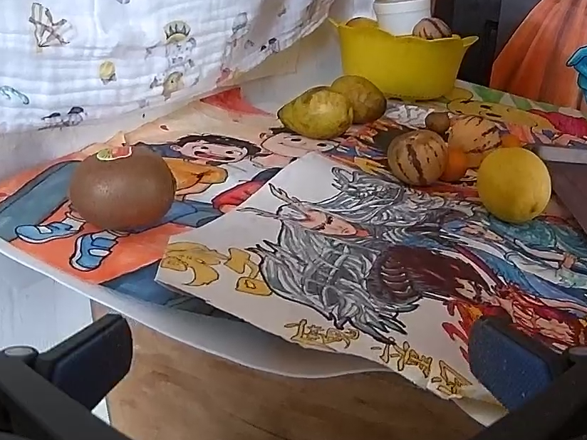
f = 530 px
Viewed in portrait after an anticlockwise quarter-turn, does the yellow lemon lie toward the top or bottom? -> Top
Would sliding the yellow lemon leftward in the image start closing the horizontal gap to the brown kiwi? -> Yes
With columns numbered from the right edge, is the column shift that would bring the brown kiwi to the centre negative or positive? -> Negative
